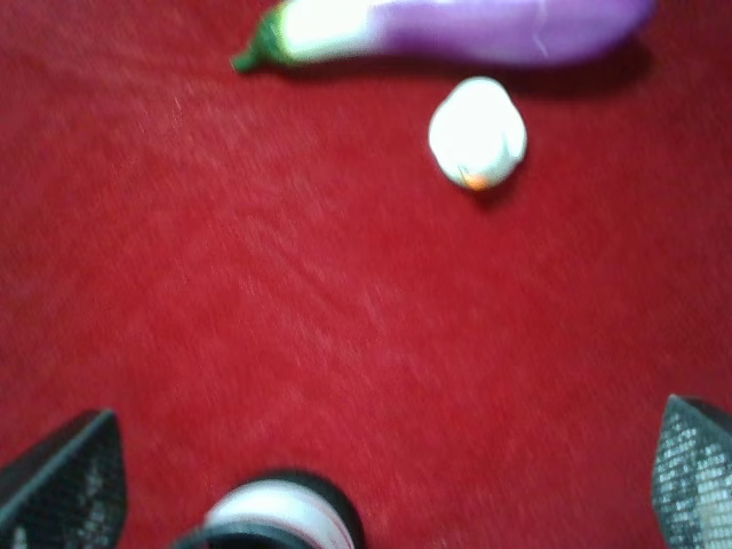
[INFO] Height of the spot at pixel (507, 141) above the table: 1 inch
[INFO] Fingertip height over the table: 10 inches
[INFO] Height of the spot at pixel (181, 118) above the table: 0 inches
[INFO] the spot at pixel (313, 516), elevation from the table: 2 inches
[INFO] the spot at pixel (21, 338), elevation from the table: 0 inches
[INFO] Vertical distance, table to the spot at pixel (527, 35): 2 inches
